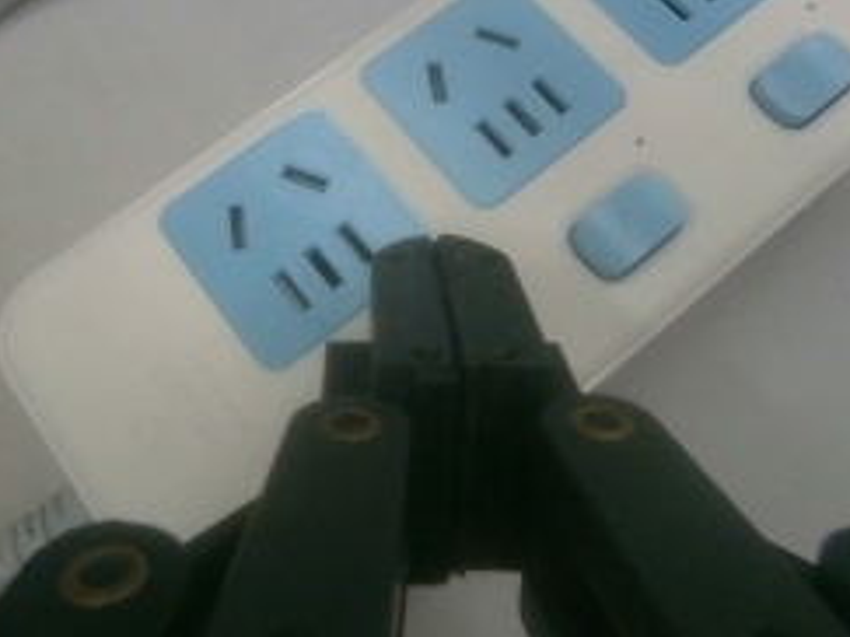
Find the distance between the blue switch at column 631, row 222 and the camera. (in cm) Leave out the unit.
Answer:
12.0
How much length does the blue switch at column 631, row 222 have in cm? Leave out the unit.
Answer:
1.9
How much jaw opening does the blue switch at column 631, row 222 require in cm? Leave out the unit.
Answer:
1.1
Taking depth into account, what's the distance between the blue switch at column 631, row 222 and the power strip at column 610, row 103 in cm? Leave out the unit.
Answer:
2.2
